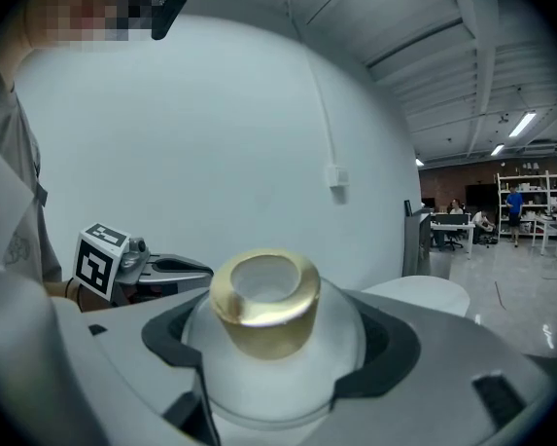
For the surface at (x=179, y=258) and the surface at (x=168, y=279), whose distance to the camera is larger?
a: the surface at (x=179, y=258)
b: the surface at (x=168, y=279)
a

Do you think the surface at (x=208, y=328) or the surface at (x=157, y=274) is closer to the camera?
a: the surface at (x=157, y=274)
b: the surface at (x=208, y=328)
b

